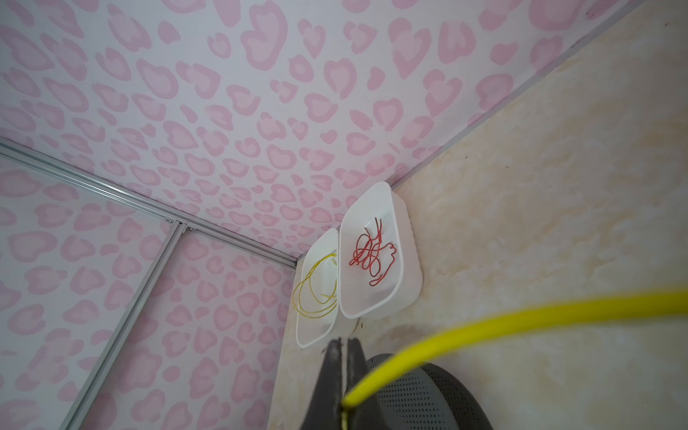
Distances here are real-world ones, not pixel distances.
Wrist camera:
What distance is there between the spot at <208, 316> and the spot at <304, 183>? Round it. 48 cm
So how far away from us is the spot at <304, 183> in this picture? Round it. 63 cm
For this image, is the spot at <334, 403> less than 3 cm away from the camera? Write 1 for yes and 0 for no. 0
